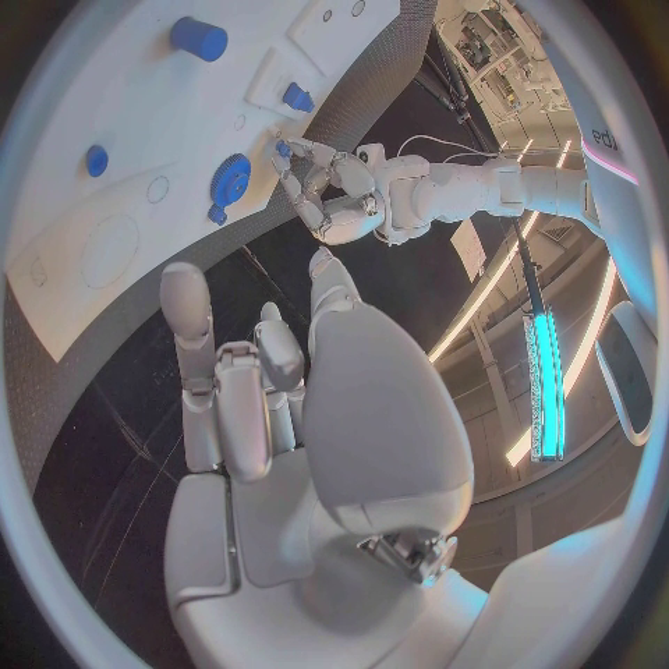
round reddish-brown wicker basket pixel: Round reddish-brown wicker basket not found.
